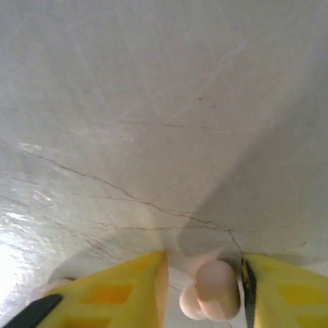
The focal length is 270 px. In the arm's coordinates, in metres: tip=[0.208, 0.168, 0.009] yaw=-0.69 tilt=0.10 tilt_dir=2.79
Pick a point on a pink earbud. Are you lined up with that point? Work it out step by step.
Pink earbud: pixel (216, 290)
Spot straight below the gripper: (205, 266)
Error right in the image ~ 0.004 m
Error up in the image ~ 0.000 m
Image right, in the arm's axes = (cos(yaw), sin(yaw)) = (cos(-0.69), sin(-0.69)) = (0.771, -0.637)
Image up, in the arm's axes = (-sin(yaw), cos(yaw)) = (0.637, 0.771)
Move = error right * image right + error up * image up = 0.004 * (0.771, -0.637) + 0.000 * (0.637, 0.771) = (0.003, -0.003) m
Goal = tip + move = (0.208, 0.168) + (0.003, -0.003) = (0.211, 0.165) m
Distance to move = sqrt(0.003**2 + (-0.003)**2) = 0.004 m
Lined up (within 0.02 m)? 0.004 < 0.02, so yes
